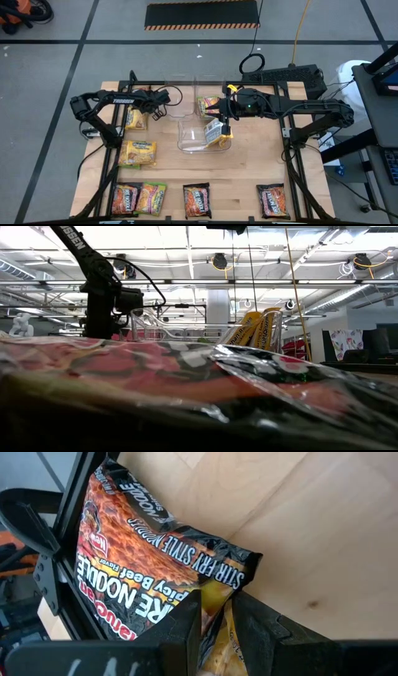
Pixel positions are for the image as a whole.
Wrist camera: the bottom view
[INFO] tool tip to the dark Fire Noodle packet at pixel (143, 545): 2.2 in
